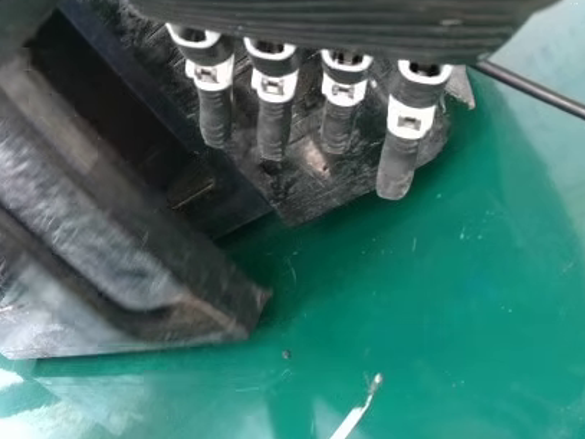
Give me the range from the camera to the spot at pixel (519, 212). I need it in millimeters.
Estimated at 213 millimeters.
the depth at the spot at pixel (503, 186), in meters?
About 0.23 meters.
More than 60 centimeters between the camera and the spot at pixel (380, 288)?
No
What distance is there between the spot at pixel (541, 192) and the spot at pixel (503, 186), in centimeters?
About 2 centimeters apart.
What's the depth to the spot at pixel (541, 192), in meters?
The camera is 0.21 meters from the spot at pixel (541, 192).
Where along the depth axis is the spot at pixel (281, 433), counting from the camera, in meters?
0.22 meters.
